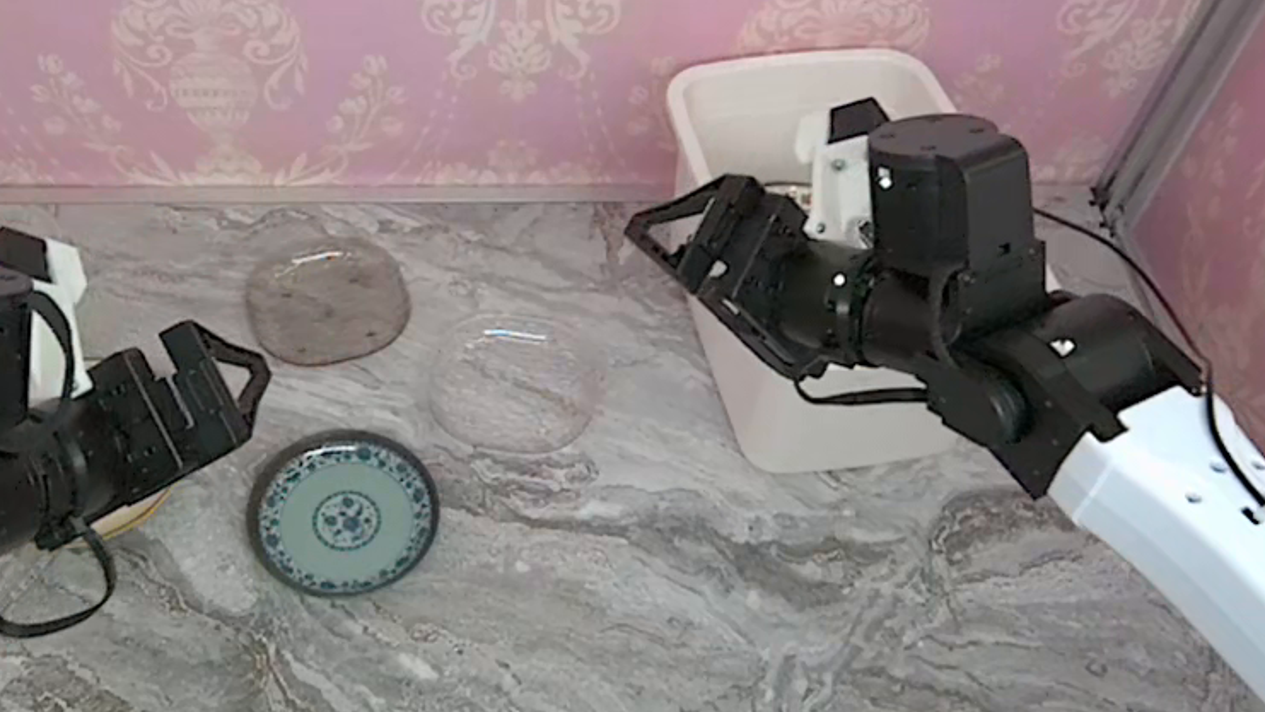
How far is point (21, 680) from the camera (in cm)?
92.8
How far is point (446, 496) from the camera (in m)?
1.021
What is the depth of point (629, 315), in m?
1.150
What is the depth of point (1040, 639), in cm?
95.3
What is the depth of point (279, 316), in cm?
114.0
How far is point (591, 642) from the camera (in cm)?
94.7
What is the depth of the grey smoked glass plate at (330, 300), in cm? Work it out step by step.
Opposite edges: (246, 300), (415, 300)
Actual size ≈ 15.4 cm
Apparent size = 415 - 246 = 169 px
Focal length ≈ 1270 px
Depth = focal length * actual size / apparent size = 1270 * 15.4 / 169 = 115.7 cm
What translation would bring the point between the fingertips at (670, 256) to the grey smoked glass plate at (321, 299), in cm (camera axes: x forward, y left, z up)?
39.4, 24.9, -2.1
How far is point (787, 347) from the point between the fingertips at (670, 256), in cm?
10.4
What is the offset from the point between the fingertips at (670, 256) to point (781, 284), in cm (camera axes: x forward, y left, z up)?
-9.8, -4.1, -1.9
